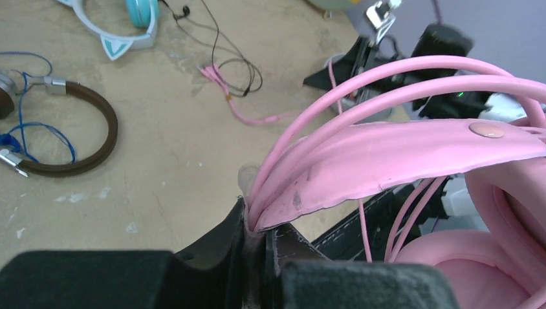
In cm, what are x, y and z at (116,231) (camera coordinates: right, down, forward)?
(-23.8, 11.7, 42.2)

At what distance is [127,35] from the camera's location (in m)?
0.532

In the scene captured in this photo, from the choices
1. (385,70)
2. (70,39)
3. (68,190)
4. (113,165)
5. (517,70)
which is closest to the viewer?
(385,70)

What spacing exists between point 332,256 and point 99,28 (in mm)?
598

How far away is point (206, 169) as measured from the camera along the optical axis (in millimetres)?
513

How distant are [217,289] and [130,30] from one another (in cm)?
61.7

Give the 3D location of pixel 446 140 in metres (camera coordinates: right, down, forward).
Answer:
(0.061, -0.005, 0.095)

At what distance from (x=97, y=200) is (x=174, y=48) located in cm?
32.7

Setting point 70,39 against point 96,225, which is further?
point 70,39

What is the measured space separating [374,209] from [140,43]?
58.8cm

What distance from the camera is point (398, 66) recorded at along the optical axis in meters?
0.107

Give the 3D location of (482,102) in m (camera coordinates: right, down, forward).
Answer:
(0.310, -0.077, 0.403)

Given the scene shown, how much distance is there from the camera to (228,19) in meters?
0.654

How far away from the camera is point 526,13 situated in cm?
57.5

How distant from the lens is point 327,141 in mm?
105

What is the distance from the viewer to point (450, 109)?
1.353ft

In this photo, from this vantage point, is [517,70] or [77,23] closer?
[77,23]

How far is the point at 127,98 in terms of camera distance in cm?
49.4

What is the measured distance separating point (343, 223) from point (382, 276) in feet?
1.945

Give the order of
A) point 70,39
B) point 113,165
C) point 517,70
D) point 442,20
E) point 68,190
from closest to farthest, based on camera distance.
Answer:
point 68,190
point 113,165
point 70,39
point 517,70
point 442,20

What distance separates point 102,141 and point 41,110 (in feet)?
0.318

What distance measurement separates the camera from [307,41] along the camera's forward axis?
2.442 feet

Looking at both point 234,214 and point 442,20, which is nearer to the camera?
point 234,214
